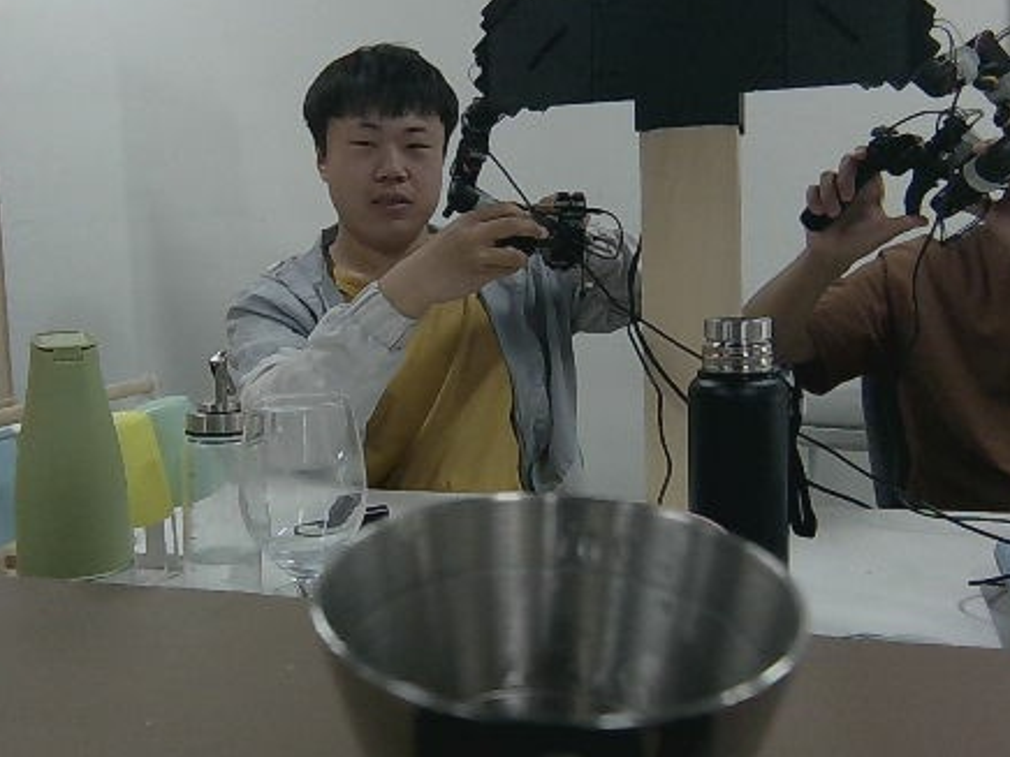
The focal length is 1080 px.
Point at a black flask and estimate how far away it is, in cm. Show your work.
Position in the image: (737, 392)
Edge pixels: (689, 439), (788, 439)
Span in the image = 788 - 689 = 99 px
Actual span ≈ 6.8 cm
Depth = focal length * actual span / span in the image = 1080 * 6.8 / 99 = 74.2 cm
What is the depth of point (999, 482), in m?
1.372
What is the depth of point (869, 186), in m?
1.107
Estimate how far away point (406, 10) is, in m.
2.482
